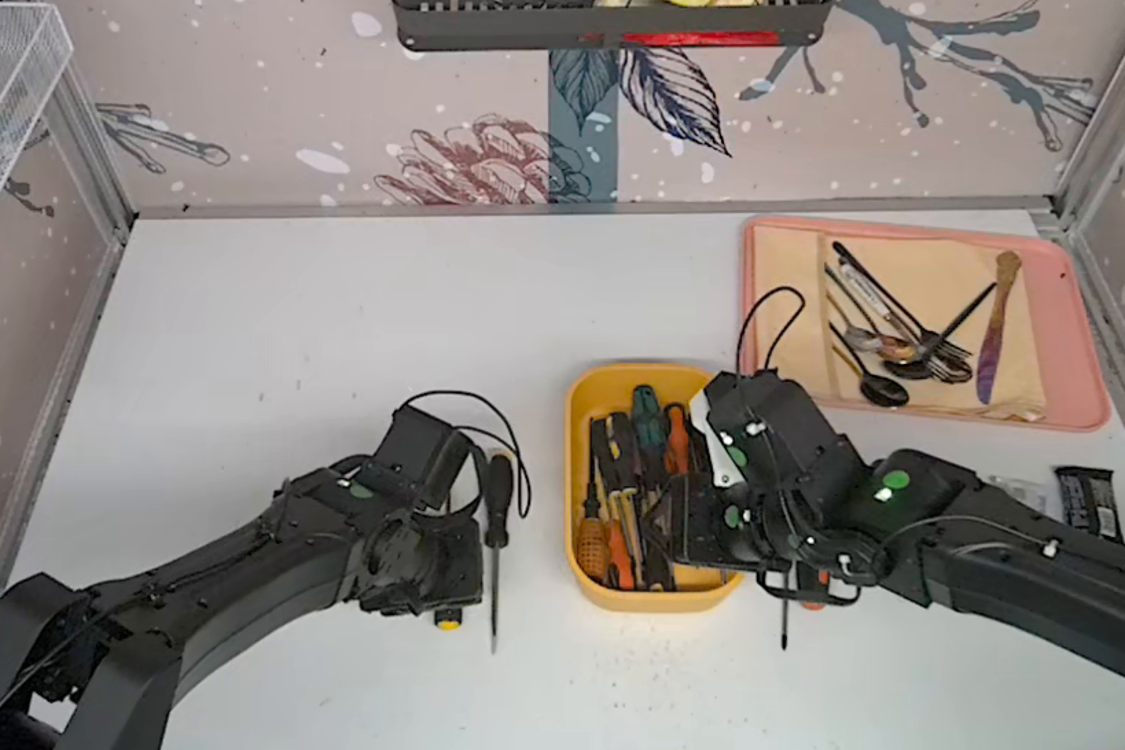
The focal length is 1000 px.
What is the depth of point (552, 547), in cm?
93.9
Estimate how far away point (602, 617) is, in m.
0.89
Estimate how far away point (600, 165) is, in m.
1.25
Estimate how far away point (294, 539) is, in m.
0.59
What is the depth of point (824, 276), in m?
1.15
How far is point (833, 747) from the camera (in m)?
0.83
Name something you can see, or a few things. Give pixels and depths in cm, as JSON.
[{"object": "yellow storage box", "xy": [632, 429], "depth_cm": 99.6}, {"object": "black long screwdriver", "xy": [499, 497], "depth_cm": 94.9}, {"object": "orange black large screwdriver", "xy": [820, 609], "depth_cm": 89.3}, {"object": "beige tray liner", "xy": [867, 319], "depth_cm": 111.3}, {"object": "pink tray", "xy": [941, 324], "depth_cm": 111.2}, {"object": "black spoon", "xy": [878, 390], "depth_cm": 103.7}]
